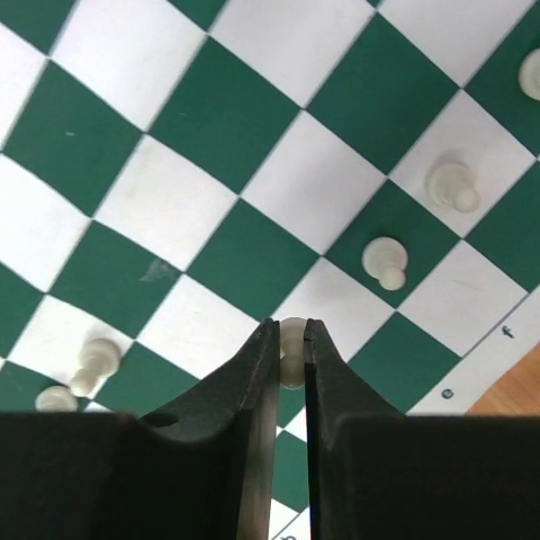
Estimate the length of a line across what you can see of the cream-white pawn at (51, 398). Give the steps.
Actual size ≈ 1.6 cm
Endpoints: (36, 398), (75, 398)
Size in the image = 75 − 36 = 39 px
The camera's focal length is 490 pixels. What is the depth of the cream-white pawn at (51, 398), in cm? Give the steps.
Distance from the camera = focal length × actual size ÷ size in the image = 490 × 1.6 ÷ 39 = 20.1 cm
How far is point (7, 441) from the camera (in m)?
0.032
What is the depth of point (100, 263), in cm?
17.8
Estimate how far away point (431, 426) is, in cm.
3.3
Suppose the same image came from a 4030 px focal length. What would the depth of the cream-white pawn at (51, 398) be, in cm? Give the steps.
Distance from the camera = focal length × actual size ÷ size in the image = 4030 × 1.6 ÷ 39 = 165.3 cm
